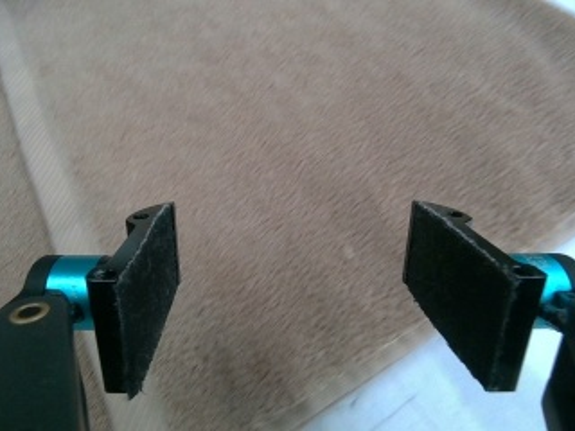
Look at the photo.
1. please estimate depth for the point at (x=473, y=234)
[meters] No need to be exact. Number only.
0.09
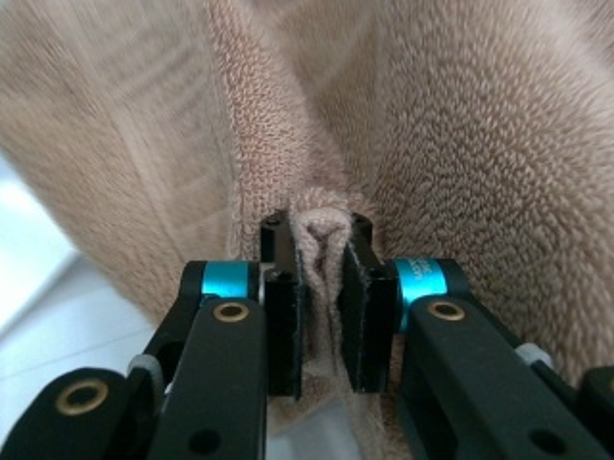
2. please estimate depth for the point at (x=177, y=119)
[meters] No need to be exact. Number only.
0.13
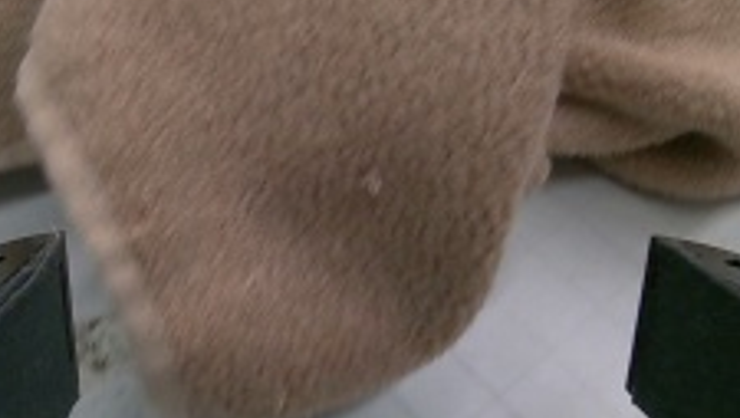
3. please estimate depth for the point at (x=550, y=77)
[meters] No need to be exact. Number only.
0.14
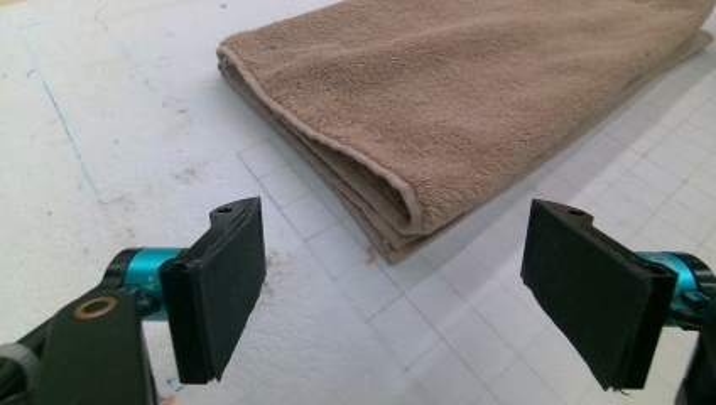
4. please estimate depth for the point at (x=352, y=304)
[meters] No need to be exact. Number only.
0.15
